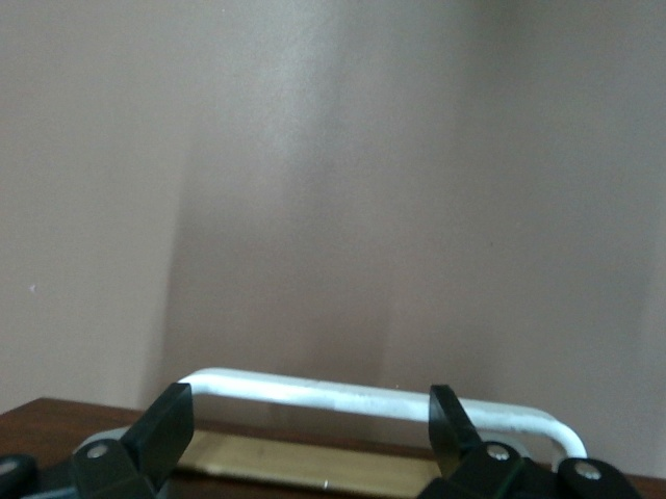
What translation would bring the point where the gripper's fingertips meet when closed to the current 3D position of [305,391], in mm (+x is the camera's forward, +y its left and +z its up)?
(17, 4, 0)

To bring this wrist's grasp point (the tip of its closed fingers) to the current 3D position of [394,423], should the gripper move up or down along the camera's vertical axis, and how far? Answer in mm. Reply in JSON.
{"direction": "down", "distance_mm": 66}

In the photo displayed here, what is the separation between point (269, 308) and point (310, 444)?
5.73 inches

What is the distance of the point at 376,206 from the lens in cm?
29.9

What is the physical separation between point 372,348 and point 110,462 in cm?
21.9

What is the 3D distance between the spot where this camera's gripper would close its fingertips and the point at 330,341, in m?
0.140

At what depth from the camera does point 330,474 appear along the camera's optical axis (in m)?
0.151

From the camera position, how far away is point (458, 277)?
0.298 metres

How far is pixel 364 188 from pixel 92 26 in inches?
9.45

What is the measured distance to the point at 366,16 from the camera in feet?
0.963

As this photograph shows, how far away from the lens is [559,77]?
0.290 meters

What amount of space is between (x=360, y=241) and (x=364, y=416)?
0.133m

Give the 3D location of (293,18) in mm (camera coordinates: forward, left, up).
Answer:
(296, 31, 174)

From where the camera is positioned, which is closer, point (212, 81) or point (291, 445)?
point (291, 445)

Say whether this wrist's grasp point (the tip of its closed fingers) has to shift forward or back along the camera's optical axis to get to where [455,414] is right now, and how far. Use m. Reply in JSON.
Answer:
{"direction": "back", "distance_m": 0.038}

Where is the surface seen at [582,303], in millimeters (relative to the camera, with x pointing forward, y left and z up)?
(296, -182, -36)

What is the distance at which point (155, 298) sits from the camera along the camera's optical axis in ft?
1.010

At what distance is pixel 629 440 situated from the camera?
0.977 feet

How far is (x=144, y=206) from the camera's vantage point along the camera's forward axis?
30.5 cm

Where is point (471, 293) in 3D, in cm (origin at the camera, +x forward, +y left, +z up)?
(29.8, -10.0, -2.9)

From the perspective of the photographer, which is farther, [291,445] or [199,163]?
[199,163]

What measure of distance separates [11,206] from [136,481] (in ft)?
1.038

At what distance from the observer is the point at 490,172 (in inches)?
11.59

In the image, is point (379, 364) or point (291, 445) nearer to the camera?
point (291, 445)

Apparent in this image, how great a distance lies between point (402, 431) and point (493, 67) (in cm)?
27.9
